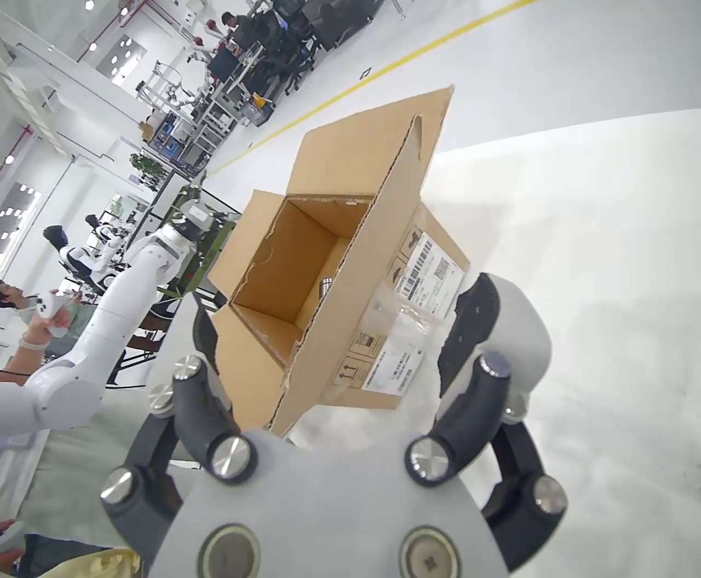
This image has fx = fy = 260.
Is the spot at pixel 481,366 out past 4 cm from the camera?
yes
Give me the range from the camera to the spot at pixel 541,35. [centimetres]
Around 120.3 cm.
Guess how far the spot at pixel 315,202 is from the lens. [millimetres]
Roughly 415 mm from the viewpoint.
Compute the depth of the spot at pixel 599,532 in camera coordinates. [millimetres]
Its depth is about 192 mm.
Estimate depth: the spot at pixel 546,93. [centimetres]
I'd estimate 107.6 cm.
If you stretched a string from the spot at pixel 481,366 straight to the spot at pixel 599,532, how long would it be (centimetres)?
29.8 cm or so.
